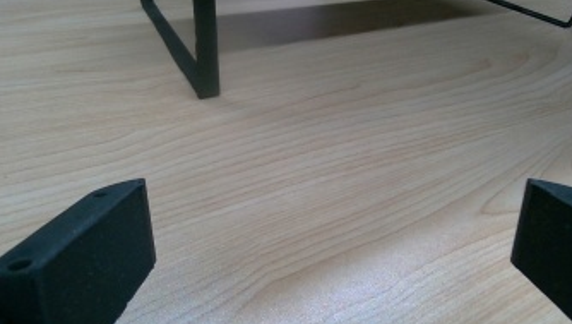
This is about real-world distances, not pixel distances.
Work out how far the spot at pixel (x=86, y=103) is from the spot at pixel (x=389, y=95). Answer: Roughly 9.7 inches.
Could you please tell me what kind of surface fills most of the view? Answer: A light wood-grain surface
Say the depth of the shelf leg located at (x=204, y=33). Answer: I'd say 11.1 inches.
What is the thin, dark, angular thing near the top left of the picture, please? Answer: It looks like a dark leg or frame corner supporting something mostly out of view.
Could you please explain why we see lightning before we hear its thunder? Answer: Light travels much faster than sound, so the flash reaches us first.
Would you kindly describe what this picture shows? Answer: A gripper's two dark fingers reach in from the lower left and right over a pale wood-grain surface, with thin dark legs or frame pieces standing near the top.
